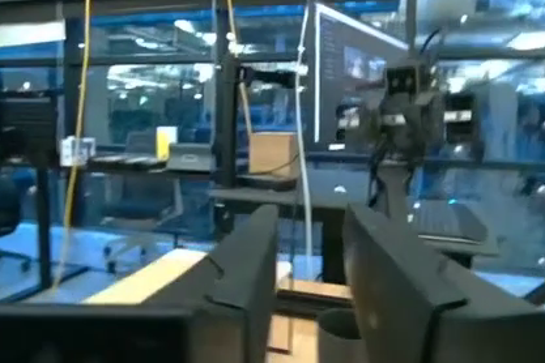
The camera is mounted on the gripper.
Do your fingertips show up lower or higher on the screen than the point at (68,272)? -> higher
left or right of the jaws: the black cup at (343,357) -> right
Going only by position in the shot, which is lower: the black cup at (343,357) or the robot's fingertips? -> the black cup at (343,357)
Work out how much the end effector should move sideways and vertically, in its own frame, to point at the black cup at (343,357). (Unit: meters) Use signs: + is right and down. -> 0.064, 0.320
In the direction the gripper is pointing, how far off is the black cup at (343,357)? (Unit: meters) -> 0.266
